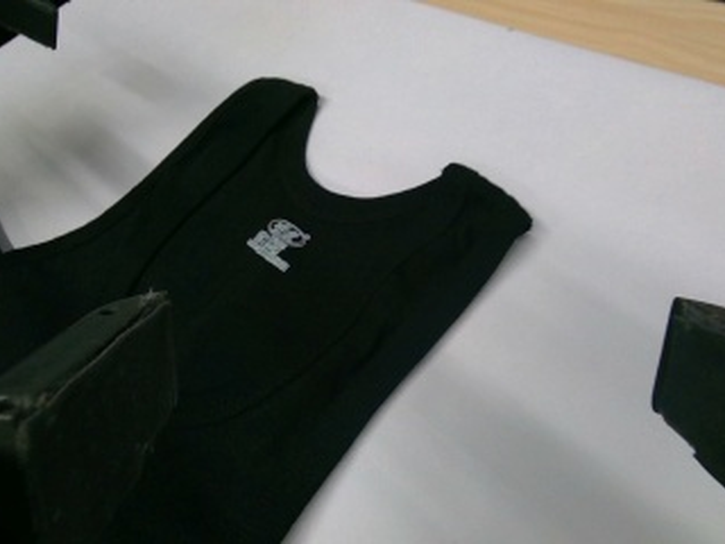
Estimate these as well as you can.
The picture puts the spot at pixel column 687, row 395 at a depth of 8.3 cm.
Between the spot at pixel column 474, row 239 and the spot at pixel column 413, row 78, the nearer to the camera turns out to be the spot at pixel column 474, row 239.
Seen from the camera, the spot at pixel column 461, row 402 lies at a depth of 18.8 cm.
